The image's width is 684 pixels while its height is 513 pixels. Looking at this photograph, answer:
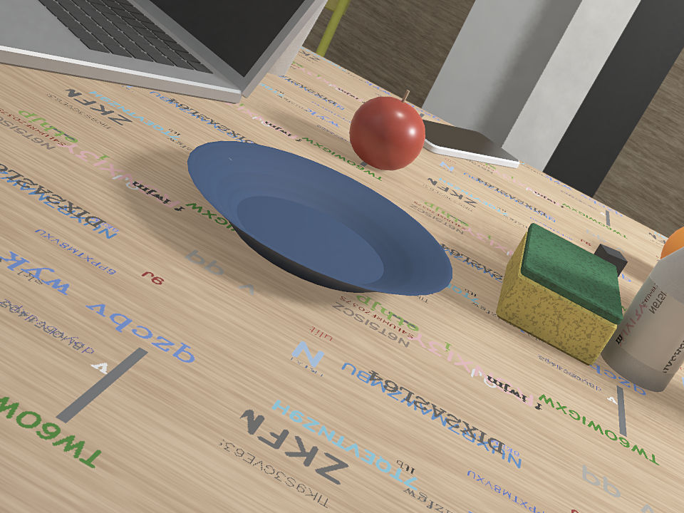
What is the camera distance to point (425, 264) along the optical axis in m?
0.55

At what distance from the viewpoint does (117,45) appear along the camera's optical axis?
67.4cm

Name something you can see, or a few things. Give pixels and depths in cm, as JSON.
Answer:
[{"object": "sponge", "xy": [561, 295], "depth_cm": 55.2}]

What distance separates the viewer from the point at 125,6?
0.78m

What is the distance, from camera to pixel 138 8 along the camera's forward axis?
80.0cm

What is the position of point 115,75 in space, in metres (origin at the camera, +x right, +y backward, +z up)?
(-0.158, -0.631, 0.126)

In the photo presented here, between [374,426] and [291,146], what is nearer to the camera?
[374,426]

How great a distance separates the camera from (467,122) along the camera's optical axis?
320.0 centimetres

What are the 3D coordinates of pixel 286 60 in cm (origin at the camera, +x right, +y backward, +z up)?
(-5.3, -85.0, 18.4)

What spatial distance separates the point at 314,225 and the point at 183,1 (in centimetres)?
32.5

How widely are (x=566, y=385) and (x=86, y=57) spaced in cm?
38.4

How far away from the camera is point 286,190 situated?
579 mm

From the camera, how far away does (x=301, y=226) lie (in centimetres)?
54.6

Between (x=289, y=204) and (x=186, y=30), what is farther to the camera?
(x=186, y=30)

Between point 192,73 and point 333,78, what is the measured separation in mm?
278

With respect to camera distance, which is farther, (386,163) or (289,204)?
(386,163)

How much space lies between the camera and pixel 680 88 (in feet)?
11.68

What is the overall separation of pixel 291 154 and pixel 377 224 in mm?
74
